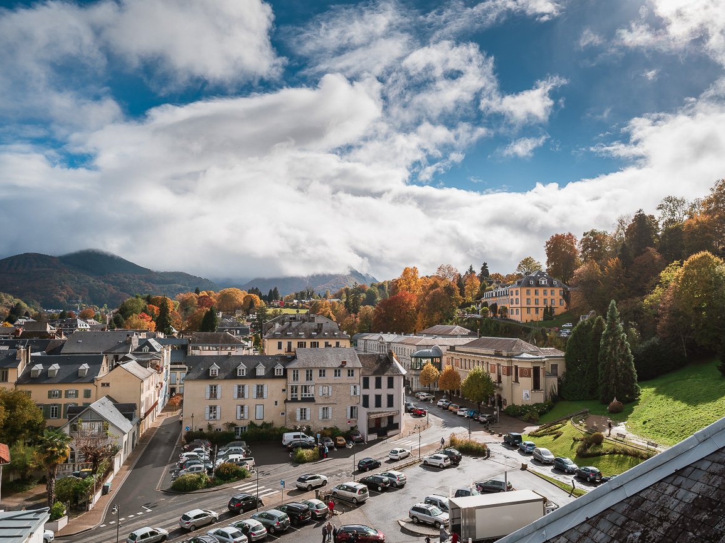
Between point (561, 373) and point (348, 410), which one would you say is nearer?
point (348, 410)

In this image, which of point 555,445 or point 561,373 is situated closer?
point 555,445

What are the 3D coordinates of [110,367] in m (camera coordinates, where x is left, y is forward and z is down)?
(31.17, 60.71, 11.96)

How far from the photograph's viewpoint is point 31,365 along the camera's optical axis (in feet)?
175

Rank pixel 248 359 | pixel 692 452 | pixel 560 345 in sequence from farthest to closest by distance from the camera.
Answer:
pixel 560 345 > pixel 248 359 > pixel 692 452

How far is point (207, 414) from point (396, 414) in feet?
64.8

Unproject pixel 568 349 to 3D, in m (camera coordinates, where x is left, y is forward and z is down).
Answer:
(-26.01, 64.06, 9.94)

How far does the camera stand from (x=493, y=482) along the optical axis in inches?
1314

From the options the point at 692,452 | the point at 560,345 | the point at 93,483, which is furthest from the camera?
the point at 560,345

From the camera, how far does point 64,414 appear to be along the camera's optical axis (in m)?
52.4

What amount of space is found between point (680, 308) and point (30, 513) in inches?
2545

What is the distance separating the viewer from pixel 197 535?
27886 mm

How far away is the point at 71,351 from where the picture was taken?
225ft

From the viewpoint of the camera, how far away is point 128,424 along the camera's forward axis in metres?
45.2

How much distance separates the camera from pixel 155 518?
99.8 ft

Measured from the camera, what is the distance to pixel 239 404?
166ft

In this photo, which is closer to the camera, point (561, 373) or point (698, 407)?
point (698, 407)

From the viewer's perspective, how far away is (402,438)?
50910 millimetres

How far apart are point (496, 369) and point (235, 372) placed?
34.2 metres

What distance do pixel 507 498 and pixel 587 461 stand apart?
58.0 ft

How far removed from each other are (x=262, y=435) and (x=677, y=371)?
1829 inches

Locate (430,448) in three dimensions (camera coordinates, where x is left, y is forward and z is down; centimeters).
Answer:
(-629, 4667, 1647)

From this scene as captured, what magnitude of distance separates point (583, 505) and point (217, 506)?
99.0ft
